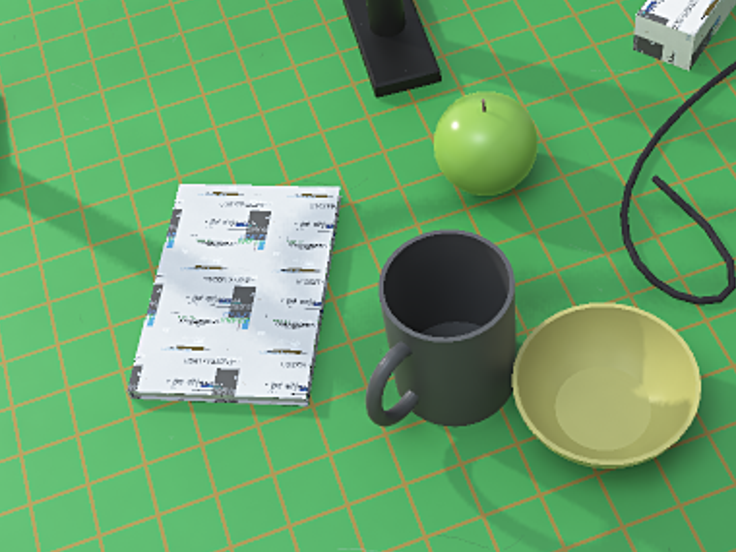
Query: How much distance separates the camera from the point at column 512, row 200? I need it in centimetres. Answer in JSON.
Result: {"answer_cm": 85.2}
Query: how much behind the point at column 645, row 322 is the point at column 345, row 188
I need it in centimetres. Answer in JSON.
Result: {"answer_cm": 13.3}
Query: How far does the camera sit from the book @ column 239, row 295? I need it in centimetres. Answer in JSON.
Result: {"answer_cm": 81.8}
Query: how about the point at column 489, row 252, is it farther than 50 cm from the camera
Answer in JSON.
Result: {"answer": true}
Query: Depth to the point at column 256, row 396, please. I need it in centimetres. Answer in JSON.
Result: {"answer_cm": 77.1}
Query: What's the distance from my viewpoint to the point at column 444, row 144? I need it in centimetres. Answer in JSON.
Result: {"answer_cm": 82.0}
